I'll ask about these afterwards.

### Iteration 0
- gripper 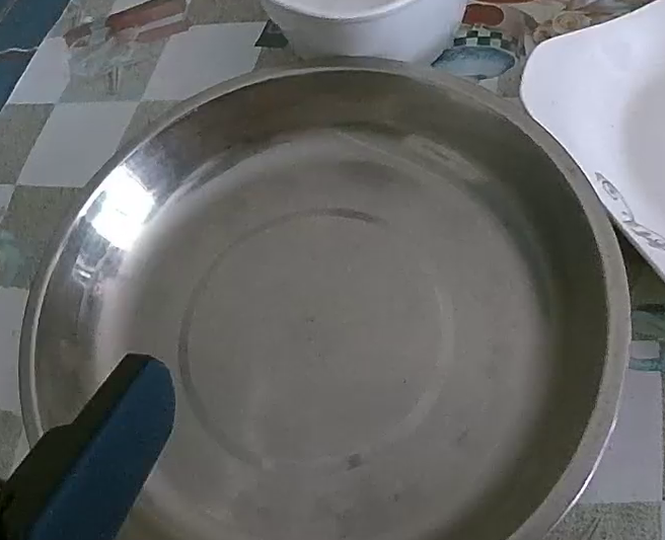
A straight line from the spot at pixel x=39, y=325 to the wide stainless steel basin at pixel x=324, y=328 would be 119 mm long.
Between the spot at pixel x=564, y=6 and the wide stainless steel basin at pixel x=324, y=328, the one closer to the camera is the wide stainless steel basin at pixel x=324, y=328.
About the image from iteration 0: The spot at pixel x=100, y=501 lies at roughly 86 mm from the camera.

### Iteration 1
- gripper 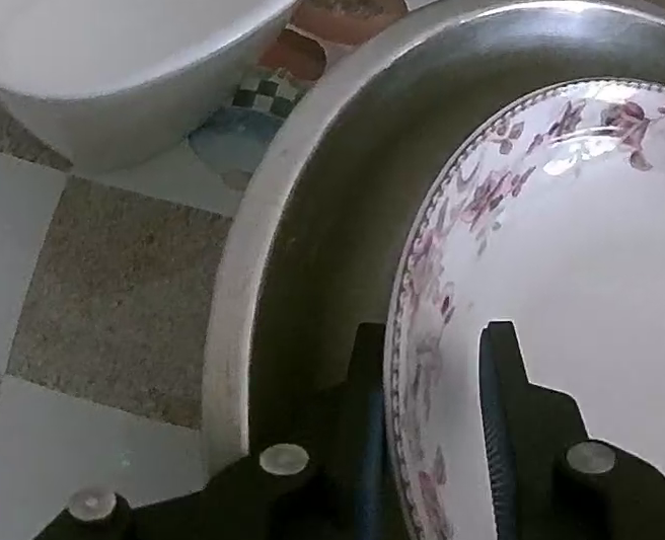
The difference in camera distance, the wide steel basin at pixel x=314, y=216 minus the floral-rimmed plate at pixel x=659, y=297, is -39 mm.
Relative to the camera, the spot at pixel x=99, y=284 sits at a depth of 164 mm.
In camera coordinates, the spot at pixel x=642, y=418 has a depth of 149 mm.

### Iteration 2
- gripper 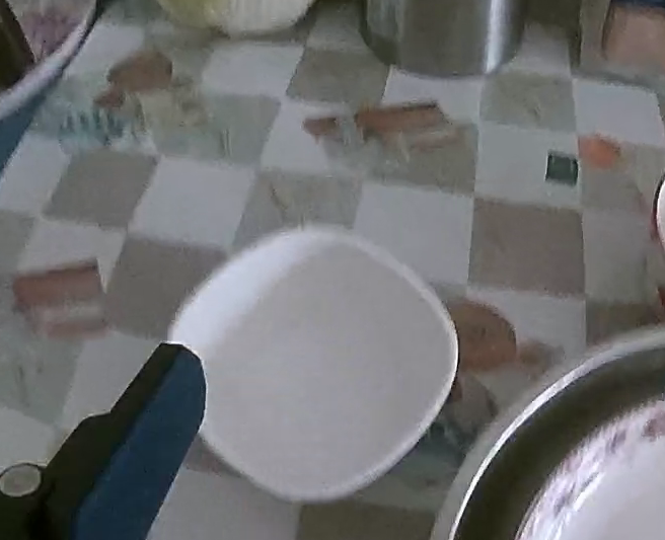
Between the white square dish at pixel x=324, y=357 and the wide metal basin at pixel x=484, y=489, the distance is 110 mm.
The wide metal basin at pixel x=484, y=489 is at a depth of 217 mm.
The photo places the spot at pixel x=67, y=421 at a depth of 298 mm.
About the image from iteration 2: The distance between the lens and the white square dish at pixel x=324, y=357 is 302 mm.

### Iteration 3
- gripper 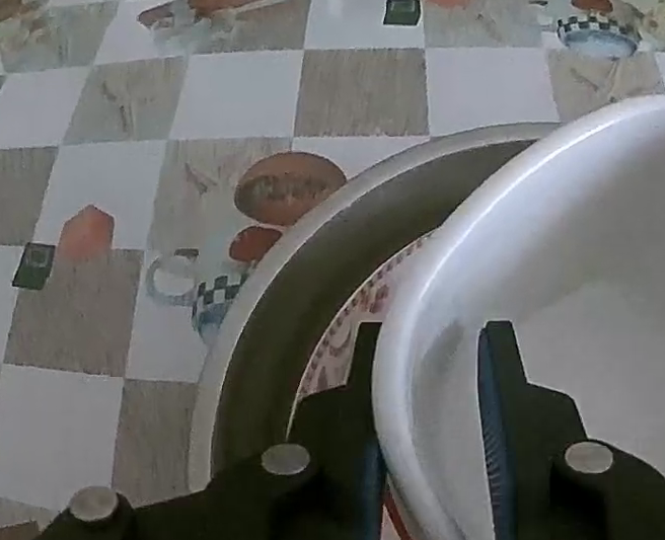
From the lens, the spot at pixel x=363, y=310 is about 195 mm away.
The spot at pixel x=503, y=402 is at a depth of 92 mm.
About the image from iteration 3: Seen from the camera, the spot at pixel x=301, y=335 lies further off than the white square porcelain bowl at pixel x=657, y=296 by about 59 mm.
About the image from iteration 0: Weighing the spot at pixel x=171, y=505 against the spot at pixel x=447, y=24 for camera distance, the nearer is the spot at pixel x=171, y=505.

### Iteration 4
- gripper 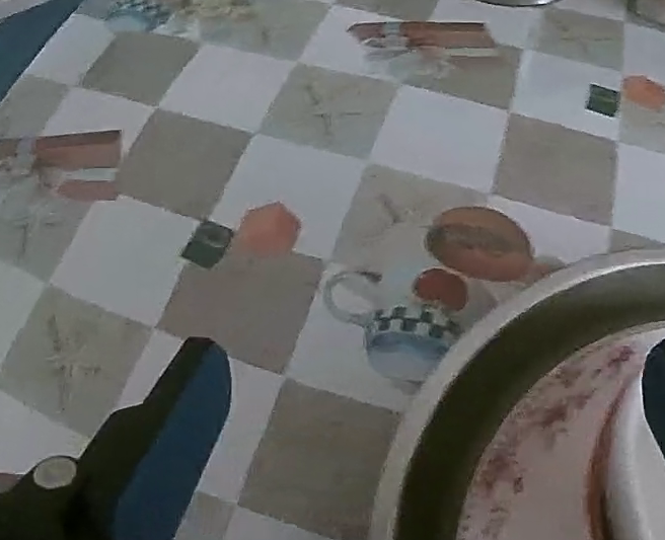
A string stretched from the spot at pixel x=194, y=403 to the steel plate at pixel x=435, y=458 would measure 112 mm.
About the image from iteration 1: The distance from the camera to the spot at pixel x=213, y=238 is 175 mm.
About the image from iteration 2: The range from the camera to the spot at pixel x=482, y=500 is 215 mm.
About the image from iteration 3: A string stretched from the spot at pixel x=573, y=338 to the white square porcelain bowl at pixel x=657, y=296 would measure 23 mm.
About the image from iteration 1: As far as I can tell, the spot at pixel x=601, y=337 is 153 mm from the camera.
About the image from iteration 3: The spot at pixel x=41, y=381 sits 254 mm from the camera.
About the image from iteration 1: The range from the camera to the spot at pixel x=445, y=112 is 140 mm.
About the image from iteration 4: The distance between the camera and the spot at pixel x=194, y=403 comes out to 105 mm.
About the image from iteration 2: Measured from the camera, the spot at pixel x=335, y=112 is 400 mm away.
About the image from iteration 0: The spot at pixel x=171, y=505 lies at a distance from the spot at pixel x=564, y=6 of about 310 mm.
